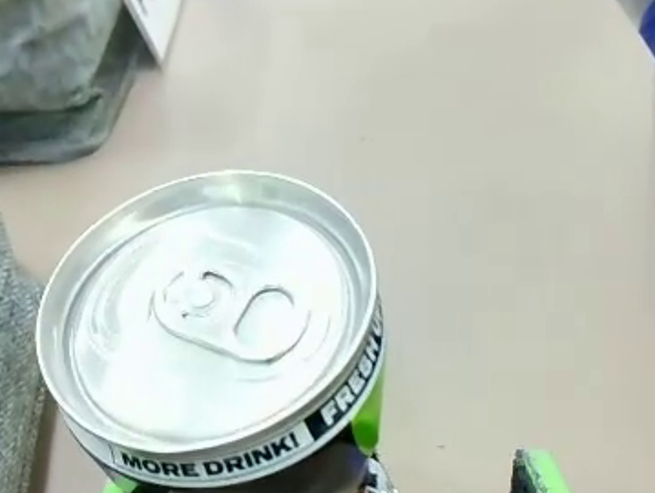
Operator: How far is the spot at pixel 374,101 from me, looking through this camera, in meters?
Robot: 0.352 meters.
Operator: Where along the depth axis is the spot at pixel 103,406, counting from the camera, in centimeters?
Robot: 9.1 centimeters.
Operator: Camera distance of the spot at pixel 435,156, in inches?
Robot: 12.7 inches.
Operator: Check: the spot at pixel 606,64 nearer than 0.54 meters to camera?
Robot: Yes.
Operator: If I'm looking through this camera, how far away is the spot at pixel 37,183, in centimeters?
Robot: 30.5 centimeters.
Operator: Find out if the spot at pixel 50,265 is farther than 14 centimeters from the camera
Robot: Yes.
